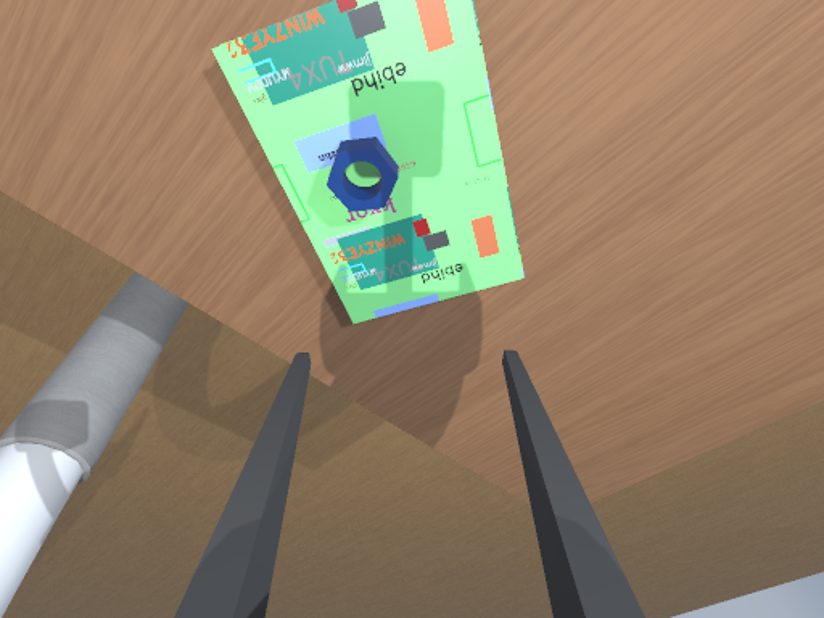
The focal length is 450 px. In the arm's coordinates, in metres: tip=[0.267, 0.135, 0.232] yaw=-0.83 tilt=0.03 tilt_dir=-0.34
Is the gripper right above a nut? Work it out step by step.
Nut: pixel (356, 192)
Spot straight below the gripper: (399, 177)
Error right in the image ~ -0.028 m
Error up in the image ~ -0.005 m
Image right, in the arm's axes = (cos(yaw), sin(yaw)) = (cos(-0.83), sin(-0.83)) = (0.675, -0.738)
Image up, in the arm's axes = (-sin(yaw), cos(yaw)) = (0.738, 0.675)
Move = error right * image right + error up * image up = -0.028 * (0.675, -0.738) + (-0.005) * (0.738, 0.675) = (-0.023, 0.017) m
Goal = tip + move = (0.267, 0.135) + (-0.023, 0.017) = (0.244, 0.152) m
Length of the move = sqrt((-0.023)**2 + 0.017**2) = 0.029 m
Lined up (within 0.02 m)? 0.029 >= 0.02, so no
